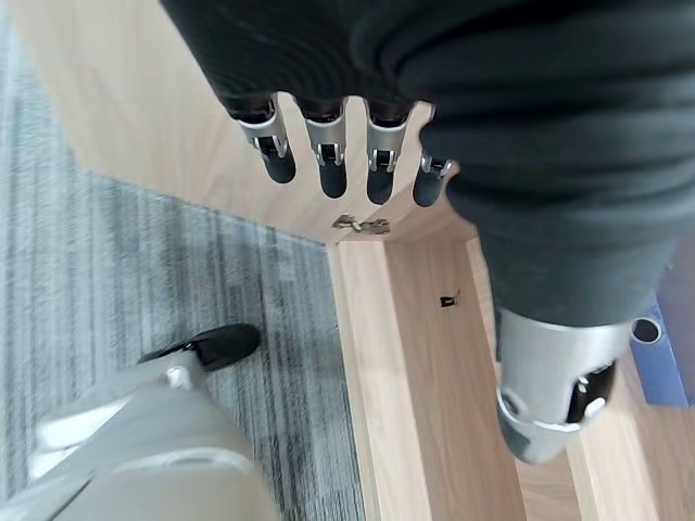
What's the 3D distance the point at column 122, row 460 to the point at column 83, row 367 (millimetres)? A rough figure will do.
377mm.
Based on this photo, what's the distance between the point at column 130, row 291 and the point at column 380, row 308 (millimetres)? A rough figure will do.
417mm.
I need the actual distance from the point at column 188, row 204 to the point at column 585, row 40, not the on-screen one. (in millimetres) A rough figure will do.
642mm.
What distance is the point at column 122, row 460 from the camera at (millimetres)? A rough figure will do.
205mm.
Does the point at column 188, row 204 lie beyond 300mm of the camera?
Yep.
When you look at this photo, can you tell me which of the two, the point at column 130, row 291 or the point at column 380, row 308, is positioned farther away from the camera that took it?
The point at column 380, row 308.
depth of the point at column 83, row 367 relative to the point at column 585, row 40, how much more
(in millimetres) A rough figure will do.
450mm.
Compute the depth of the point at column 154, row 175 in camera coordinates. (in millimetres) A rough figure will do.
474mm.
